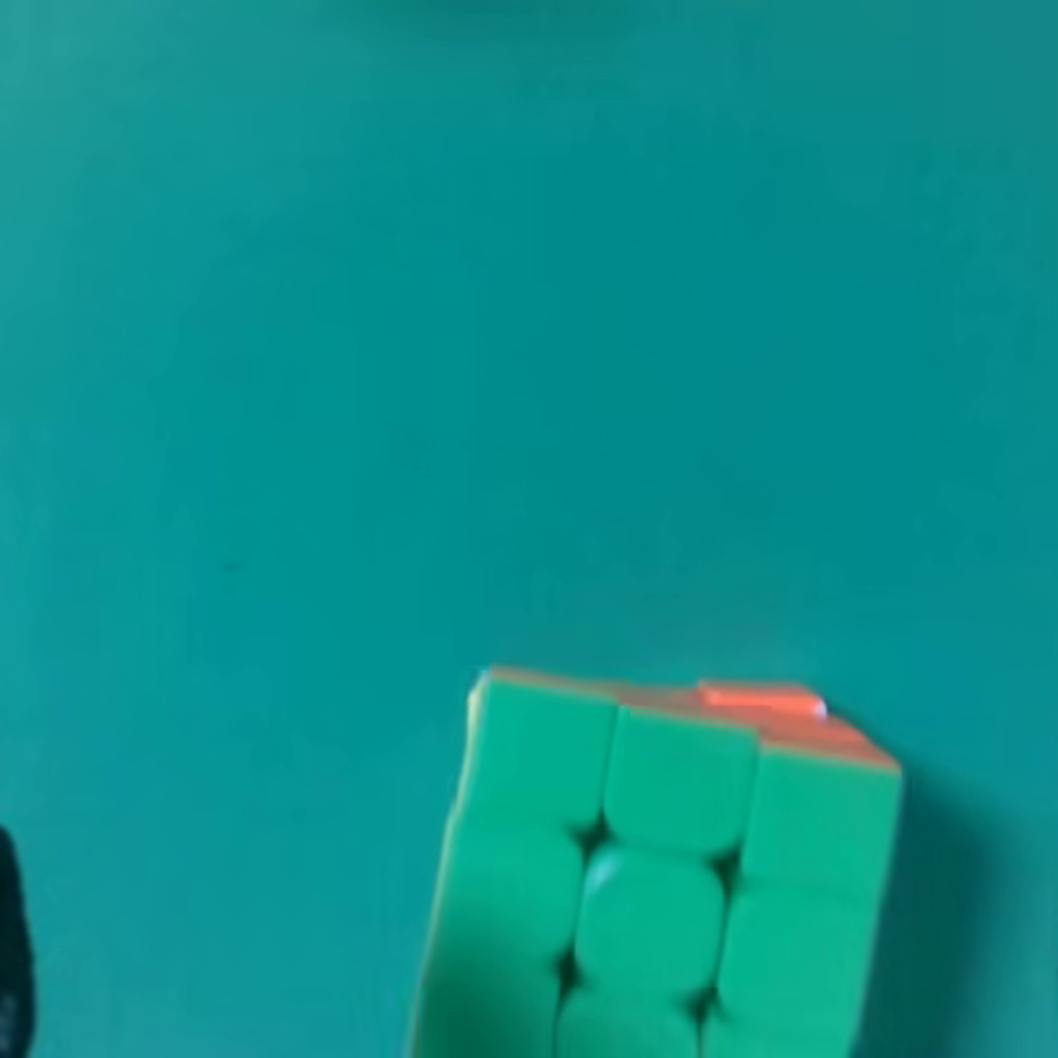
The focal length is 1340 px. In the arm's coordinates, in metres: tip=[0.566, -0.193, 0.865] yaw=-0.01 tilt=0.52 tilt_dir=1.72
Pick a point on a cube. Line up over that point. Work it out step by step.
Cube: at (653, 909)
Going straight down, the gripper lands at: (535, 811)
Offset right in the image ≈ 0.014 m
Offset up in the image ≈ -0.011 m
Image right, in the arm's axes = (cos(yaw), sin(yaw)) = (cos(-0.01), sin(-0.01)) = (1.000, -0.010)
Image up, in the arm's axes = (-sin(yaw), cos(yaw)) = (0.010, 1.000)
Move = offset right × image right + offset up × image up = 0.014 × (1.000, -0.010) + (-0.011) × (0.010, 1.000) = (0.014, -0.011) m
Target = tip + move = (0.566, -0.193) + (0.014, -0.011) = (0.580, -0.204) m
Distance to move = √(0.014² + (-0.011)²) = 0.018 m
Lined up before moving (within 0.02 m)? 0.018 < 0.02, so yes
